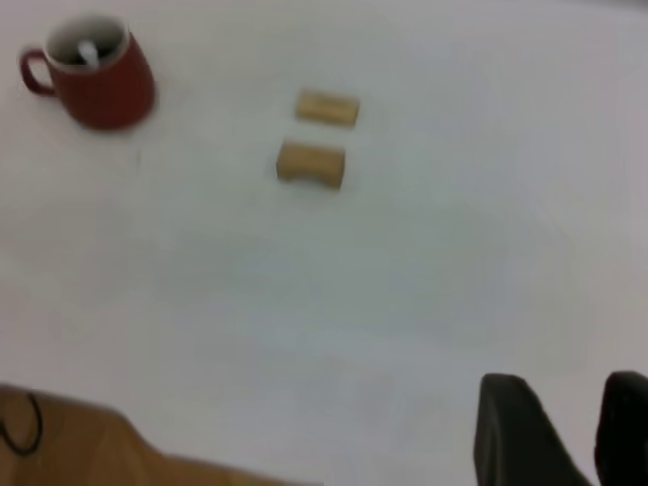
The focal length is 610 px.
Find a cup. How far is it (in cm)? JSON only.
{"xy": [96, 89], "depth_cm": 57.7}
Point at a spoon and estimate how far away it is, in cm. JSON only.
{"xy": [88, 51], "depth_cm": 59.8}
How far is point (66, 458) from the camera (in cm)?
46.7
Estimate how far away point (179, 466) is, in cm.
46.4
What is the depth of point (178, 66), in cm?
68.2
